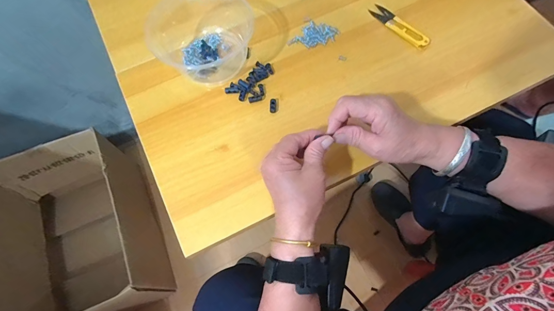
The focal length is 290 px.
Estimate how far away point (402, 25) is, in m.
0.41
